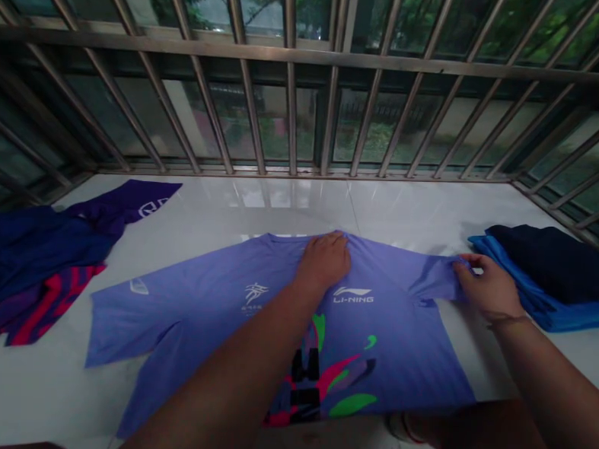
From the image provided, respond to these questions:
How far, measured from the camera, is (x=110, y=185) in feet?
2.428

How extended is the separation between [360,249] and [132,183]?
0.699 m

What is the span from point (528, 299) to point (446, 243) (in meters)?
0.640

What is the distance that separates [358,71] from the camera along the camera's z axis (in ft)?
1.713

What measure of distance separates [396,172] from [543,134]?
1.609 ft

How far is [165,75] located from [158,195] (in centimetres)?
41.6

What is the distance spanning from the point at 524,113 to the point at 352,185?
2.069 ft

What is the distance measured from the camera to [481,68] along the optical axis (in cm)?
43.4

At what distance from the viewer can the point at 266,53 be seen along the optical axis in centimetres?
42.8

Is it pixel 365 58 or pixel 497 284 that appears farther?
pixel 365 58

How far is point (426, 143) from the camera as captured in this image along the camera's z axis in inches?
25.23

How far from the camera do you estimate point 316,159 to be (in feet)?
2.573

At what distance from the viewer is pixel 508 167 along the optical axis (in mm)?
753

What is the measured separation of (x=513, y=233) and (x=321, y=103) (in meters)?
0.641

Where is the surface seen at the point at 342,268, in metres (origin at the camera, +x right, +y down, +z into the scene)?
(0.089, 0.114, 0.486)

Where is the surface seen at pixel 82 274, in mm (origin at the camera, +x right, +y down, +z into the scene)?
(-407, 122, 531)

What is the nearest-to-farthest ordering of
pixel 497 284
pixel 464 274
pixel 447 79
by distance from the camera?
pixel 497 284, pixel 464 274, pixel 447 79

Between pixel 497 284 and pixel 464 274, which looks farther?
pixel 464 274

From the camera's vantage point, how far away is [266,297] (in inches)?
19.42

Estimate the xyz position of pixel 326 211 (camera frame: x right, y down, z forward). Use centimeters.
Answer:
(11.0, -7.0, 93.5)

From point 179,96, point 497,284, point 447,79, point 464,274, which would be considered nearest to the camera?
point 497,284

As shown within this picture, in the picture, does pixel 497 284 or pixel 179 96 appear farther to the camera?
pixel 179 96

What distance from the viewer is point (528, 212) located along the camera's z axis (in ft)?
2.173
